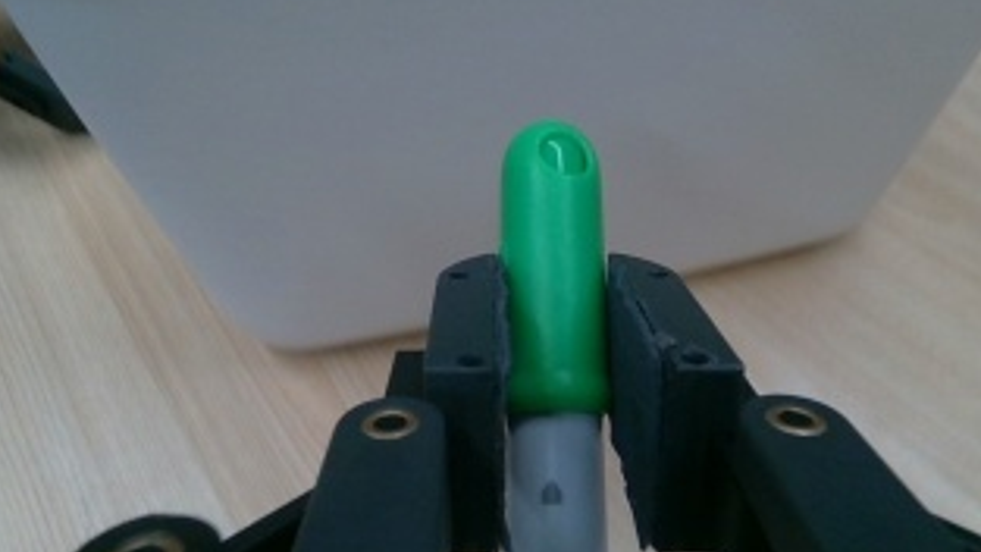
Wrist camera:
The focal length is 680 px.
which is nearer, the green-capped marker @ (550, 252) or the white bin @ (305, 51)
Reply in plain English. The green-capped marker @ (550, 252) and the white bin @ (305, 51) differ in depth, and the closer of them is the green-capped marker.
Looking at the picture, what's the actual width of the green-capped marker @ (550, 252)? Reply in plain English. The green-capped marker @ (550, 252) is roughly 1.5 cm across.
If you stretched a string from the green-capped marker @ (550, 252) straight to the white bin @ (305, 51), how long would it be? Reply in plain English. The white bin @ (305, 51) lies at a distance from the green-capped marker @ (550, 252) of about 6.8 cm.
